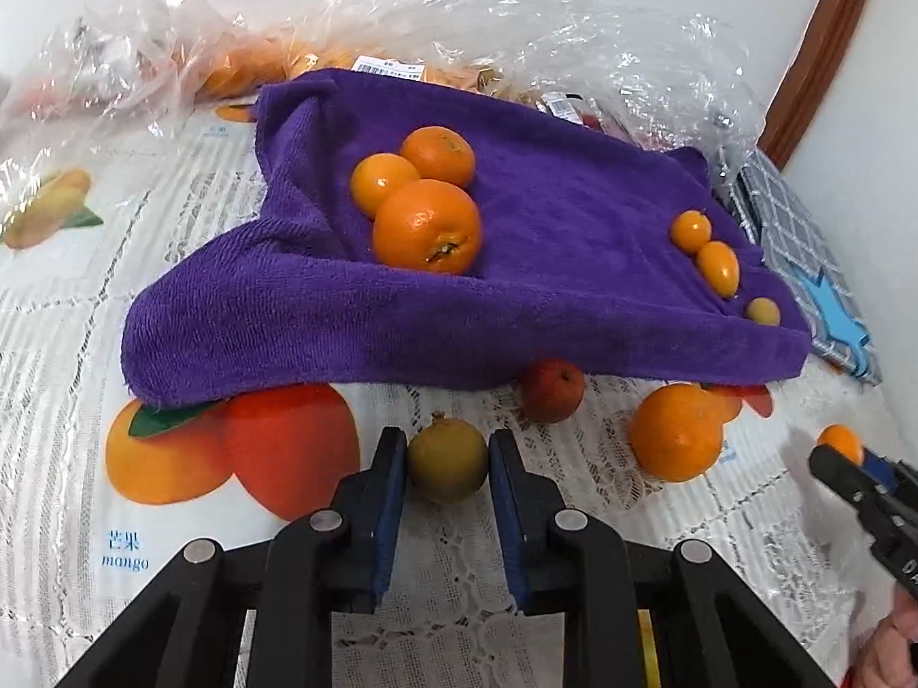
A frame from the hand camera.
Input: In the displayed image, does the purple towel at [579, 276] lie down or up relative to the small brown-green round fruit at [447, 453]?
Output: up
Input: Seen from the camera, does the small brown-green round fruit at [447, 453] appear farther or closer than the purple towel at [579, 276]?
Output: closer
Input: To bring the orange at [428, 226] to the purple towel at [579, 276], is the motion to the right or to the left in the image?
Output: right
Input: At a 34 mm opening, is the small brown-green round fruit at [447, 453] narrow enough for the gripper fingers?
Output: Yes.
Input: Using the small brown-green round fruit at [447, 453] as the anchor, which vertical direction in the image is the orange at [428, 226]? Answer up or down.
Output: up
Input: Does the orange at [428, 226] lie farther from the camera than the purple towel at [579, 276], or closer to it?
Output: closer
